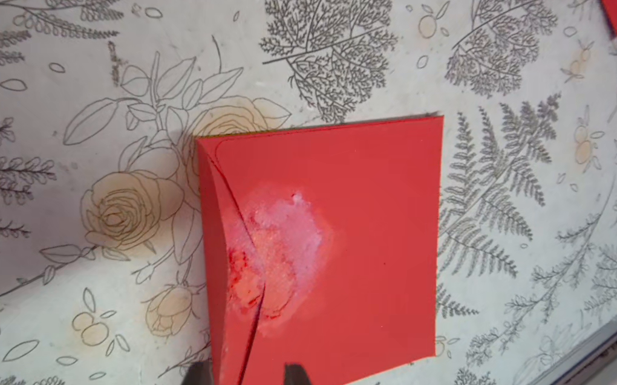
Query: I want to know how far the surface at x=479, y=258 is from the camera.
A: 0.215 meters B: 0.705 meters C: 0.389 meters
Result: A
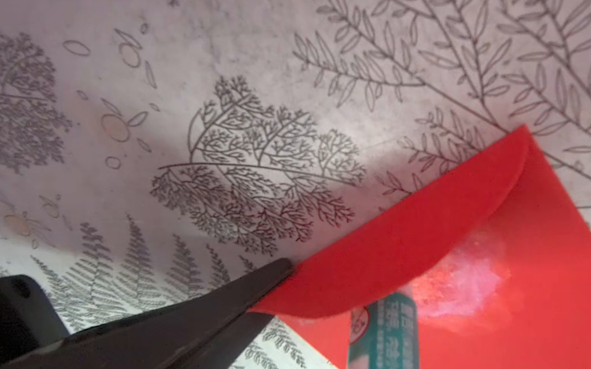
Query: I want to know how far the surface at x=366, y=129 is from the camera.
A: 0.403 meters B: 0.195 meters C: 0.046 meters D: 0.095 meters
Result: D
